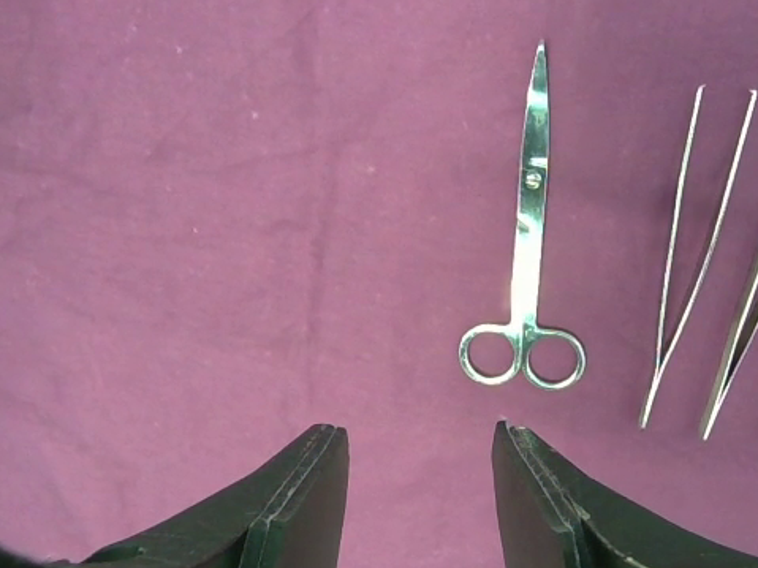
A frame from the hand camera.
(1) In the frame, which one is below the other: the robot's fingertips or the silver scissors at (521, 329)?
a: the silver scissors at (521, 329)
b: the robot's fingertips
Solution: b
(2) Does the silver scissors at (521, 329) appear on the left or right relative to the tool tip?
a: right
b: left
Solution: a
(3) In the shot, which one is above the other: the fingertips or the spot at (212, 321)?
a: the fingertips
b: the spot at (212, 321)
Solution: b
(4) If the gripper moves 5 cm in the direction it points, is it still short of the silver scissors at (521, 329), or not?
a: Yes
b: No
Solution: a
